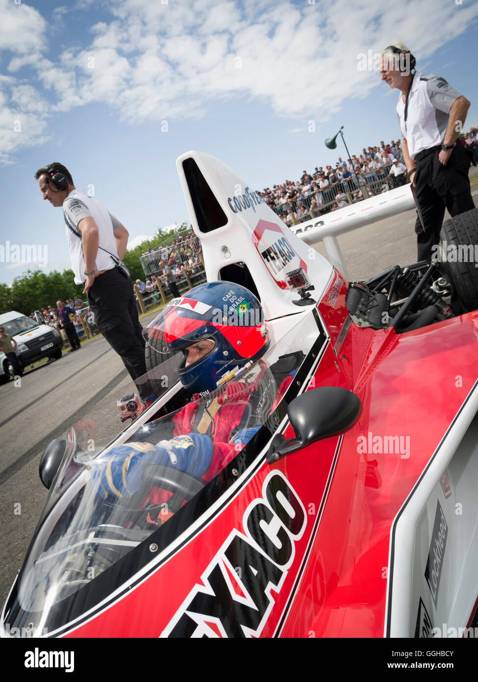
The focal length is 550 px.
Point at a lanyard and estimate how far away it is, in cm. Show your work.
Pixel: (407, 99)
Edge pixels: (405, 129), (412, 73)
Size in pixels = sqrt((412 - 405)^2 + (129 - 73)^2) = 56 px
True size ≈ 33.0 cm
Distance = focal length * true size / size in pixels = 550 * 33.0 / 56 = 324.1 cm
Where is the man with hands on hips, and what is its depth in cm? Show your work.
Pixel: (100, 269)
Edge pixels: (55, 162), (151, 400)
Size in pixels = sqrt((151 - 55)^2 + (400 - 162)^2) = 257 px
True size ≈ 148.7 cm
Distance = focal length * true size / size in pixels = 550 * 148.7 / 257 = 318.2 cm
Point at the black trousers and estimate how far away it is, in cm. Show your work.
Pixel: (121, 325)
Edge pixels: (104, 273), (146, 400)
Size in pixels = sqrt((146 - 104)^2 + (400 - 273)^2) = 134 px
True size ≈ 78.2 cm
Distance = focal length * true size / size in pixels = 550 * 78.2 / 134 = 321.0 cm
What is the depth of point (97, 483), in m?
1.489
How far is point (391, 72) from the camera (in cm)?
311.4
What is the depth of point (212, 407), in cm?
167.1
